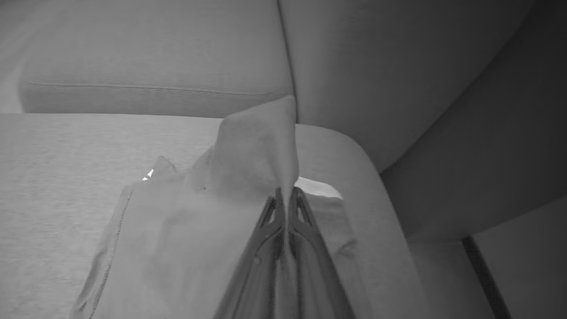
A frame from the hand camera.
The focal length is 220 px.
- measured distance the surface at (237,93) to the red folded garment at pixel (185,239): 324 millimeters
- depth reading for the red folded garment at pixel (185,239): 200 millimeters
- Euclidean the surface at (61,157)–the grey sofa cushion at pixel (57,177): 33 millimeters
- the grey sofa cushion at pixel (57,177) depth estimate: 239 millimeters
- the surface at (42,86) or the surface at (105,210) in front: the surface at (105,210)
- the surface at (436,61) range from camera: 345 millimeters
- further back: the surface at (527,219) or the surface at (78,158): the surface at (527,219)
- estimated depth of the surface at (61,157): 256 millimeters
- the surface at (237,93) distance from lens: 434 millimeters
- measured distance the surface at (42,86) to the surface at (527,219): 1102 millimeters
